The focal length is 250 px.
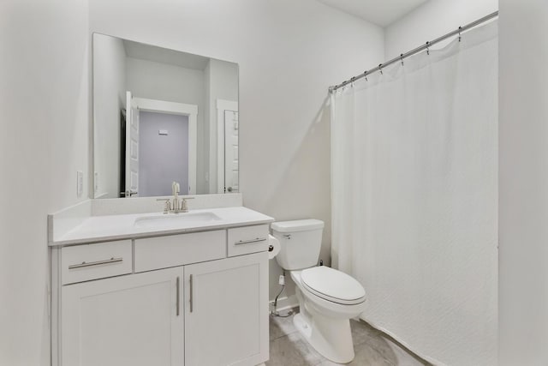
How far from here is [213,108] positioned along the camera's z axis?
1.77m

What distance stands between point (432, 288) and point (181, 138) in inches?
72.0

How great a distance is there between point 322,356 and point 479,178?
133 cm

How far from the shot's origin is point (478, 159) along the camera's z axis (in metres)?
1.21

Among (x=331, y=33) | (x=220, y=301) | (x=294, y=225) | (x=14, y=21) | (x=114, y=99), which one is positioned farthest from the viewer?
(x=331, y=33)

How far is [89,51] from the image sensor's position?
1.41m

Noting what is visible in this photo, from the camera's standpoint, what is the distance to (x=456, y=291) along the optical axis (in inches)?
51.6

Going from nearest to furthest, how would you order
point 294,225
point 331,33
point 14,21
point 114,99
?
point 14,21 < point 114,99 < point 294,225 < point 331,33

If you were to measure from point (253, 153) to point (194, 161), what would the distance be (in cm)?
43

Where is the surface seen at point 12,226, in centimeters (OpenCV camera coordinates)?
(-69, 11, 65)

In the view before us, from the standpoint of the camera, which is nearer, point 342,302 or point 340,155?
point 342,302

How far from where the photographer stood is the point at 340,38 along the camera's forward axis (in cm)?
225

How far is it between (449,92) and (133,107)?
1866 millimetres

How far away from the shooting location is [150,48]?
1.56 m

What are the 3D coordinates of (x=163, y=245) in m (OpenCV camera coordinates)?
(-0.50, 0.28, 1.11)

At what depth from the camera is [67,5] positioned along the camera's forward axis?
1.08 m

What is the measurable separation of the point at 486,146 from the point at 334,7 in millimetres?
1805

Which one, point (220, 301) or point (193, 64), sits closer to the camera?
point (220, 301)

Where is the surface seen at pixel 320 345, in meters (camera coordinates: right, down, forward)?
(0.29, 1.02, 1.54)

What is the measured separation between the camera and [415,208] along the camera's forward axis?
1.50 metres

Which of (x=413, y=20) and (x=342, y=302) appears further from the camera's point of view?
(x=413, y=20)

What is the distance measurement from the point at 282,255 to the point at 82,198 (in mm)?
1281

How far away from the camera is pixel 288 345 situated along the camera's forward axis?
1610 mm
